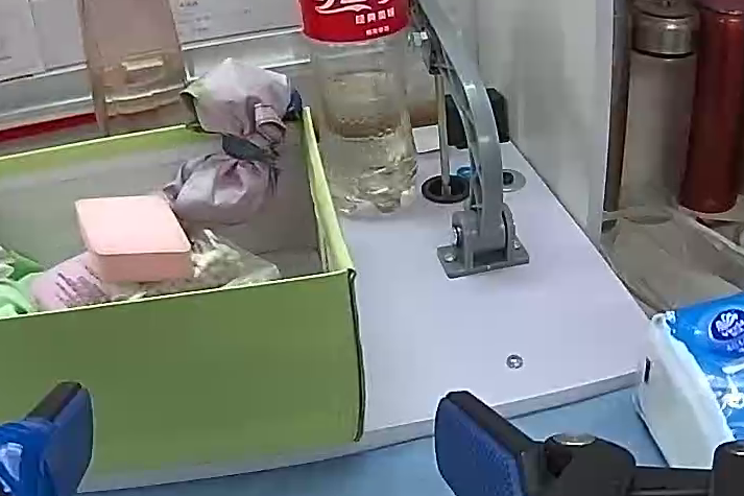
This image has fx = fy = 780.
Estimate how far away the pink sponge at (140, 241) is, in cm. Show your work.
True size ≈ 4.6 cm
Edge pixels: (85, 246), (187, 237)
Size in the image = sqrt((187 - 85)^2 + (246 - 237)^2) = 102 px
Distance from the camera = focal length * true size / size in the image = 780 * 4.6 / 102 = 35.2 cm
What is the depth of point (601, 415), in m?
0.33
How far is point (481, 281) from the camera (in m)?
0.41
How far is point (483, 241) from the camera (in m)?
0.41
